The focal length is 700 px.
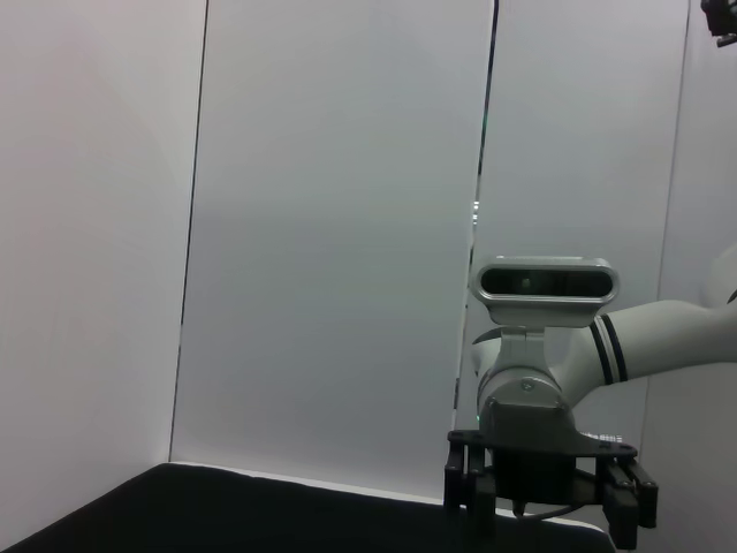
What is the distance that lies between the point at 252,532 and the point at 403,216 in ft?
1.397

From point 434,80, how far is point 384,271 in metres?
0.256

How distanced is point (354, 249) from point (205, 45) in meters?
0.331

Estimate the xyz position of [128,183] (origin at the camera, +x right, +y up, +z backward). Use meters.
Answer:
(-0.260, 0.107, -0.789)

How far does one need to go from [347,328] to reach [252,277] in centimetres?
14.4

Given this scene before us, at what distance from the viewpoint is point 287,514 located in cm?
81.9

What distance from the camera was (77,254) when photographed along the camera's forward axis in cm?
71.6

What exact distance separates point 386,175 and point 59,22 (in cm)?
42.0

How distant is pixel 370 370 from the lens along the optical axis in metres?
0.924

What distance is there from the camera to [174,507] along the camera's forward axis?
0.809 meters

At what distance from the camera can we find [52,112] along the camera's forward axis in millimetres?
660

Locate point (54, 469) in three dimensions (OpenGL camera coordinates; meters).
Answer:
(-0.309, -0.192, -0.716)

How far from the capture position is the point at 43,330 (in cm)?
67.8

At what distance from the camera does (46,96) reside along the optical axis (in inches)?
25.56

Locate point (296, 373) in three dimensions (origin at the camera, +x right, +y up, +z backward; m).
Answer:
(-0.086, -0.126, -0.933)

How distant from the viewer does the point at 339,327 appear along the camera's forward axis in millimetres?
927

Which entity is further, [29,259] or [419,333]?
[419,333]

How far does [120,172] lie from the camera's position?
772 millimetres

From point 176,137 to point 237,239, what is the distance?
0.490 feet

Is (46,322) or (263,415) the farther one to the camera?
(263,415)
